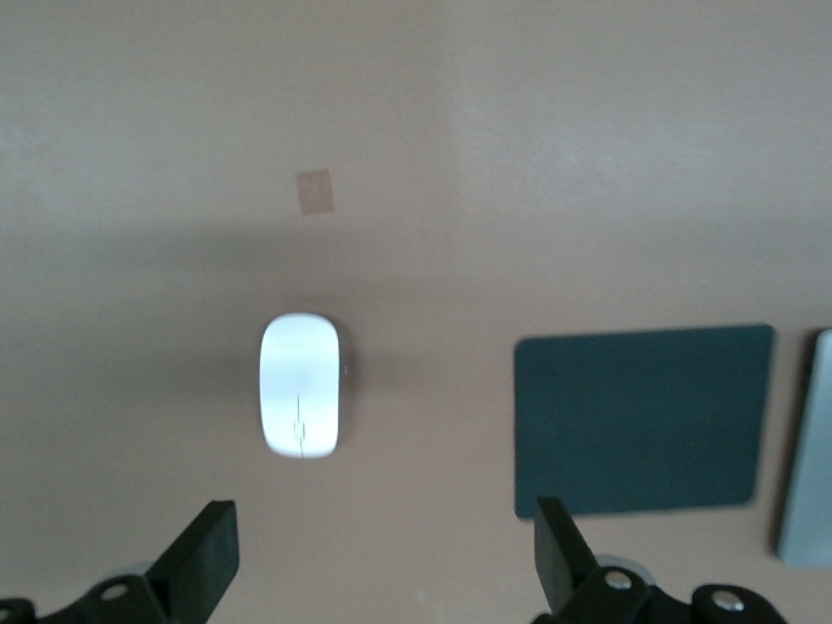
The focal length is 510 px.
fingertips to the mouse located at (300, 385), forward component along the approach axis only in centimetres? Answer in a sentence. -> The gripper's remaining advance to be level with the mouse located at (300, 385) is 21.7 centimetres.
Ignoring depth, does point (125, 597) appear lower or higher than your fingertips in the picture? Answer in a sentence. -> In the picture, point (125, 597) appears lower than the fingertips.
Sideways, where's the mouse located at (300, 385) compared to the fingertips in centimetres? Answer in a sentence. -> For the fingers to line up with the mouse located at (300, 385), the hand should shift 8.0 centimetres to the left.
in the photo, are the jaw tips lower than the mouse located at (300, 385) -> Yes.
